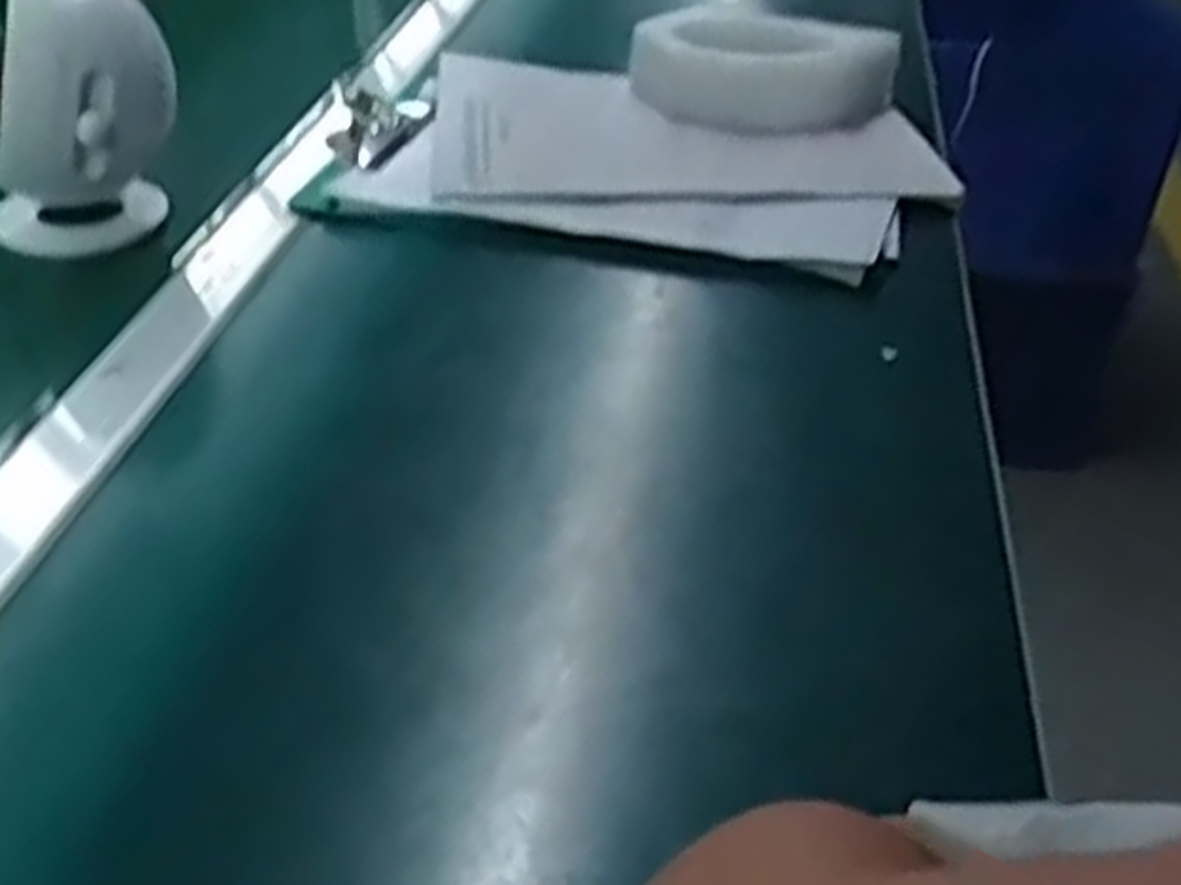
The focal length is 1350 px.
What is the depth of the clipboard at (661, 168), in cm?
79.3
